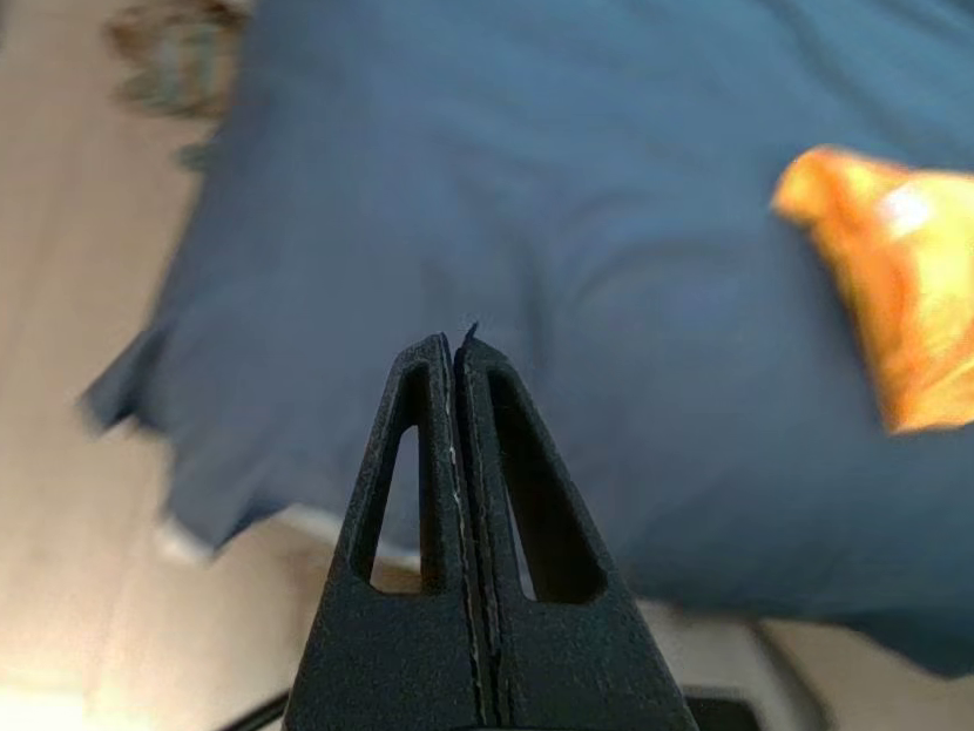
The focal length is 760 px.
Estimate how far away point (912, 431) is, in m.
0.441
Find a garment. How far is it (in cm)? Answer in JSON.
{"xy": [968, 291], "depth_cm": 42.5}
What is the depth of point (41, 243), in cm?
88.9
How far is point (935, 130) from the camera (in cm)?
50.1
